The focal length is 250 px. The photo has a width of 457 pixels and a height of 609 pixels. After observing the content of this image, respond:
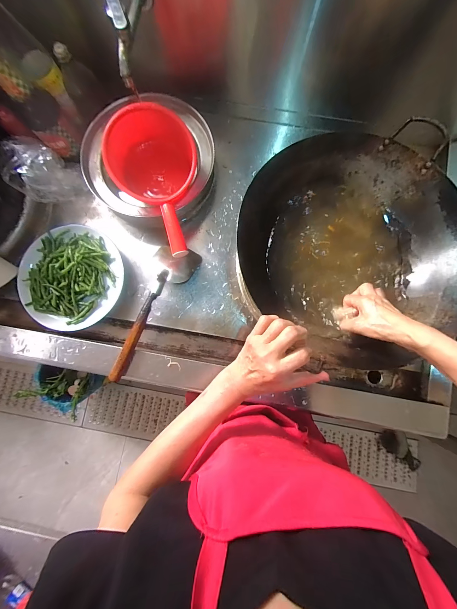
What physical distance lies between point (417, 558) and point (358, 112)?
2.697ft

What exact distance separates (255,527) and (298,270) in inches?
16.48

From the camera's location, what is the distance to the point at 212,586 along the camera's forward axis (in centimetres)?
16.9

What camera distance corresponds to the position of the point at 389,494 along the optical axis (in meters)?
1.185

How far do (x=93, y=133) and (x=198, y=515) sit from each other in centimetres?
74.2

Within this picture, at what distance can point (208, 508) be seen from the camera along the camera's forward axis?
227 mm

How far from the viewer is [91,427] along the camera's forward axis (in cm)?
127.6

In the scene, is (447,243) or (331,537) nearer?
(331,537)

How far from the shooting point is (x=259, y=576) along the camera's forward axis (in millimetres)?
171

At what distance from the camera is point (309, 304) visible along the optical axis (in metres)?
0.493

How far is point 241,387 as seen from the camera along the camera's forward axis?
1.208 ft

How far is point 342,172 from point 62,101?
2.054ft

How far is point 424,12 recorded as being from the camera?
47.7 centimetres

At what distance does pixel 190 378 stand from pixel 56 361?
293 millimetres

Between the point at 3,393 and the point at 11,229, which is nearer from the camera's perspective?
the point at 11,229

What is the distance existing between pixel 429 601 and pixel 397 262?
50.2 cm

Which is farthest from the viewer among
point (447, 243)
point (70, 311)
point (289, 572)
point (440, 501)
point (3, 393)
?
point (3, 393)

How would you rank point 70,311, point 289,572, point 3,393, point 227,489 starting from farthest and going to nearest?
1. point 3,393
2. point 70,311
3. point 227,489
4. point 289,572

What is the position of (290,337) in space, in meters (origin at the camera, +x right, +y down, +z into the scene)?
(0.081, 0.043, 0.320)

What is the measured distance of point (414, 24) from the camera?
0.492m

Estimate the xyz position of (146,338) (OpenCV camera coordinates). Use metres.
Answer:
(-0.203, 0.084, 0.609)

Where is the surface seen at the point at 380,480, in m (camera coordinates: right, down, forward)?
(0.737, 0.858, 1.198)
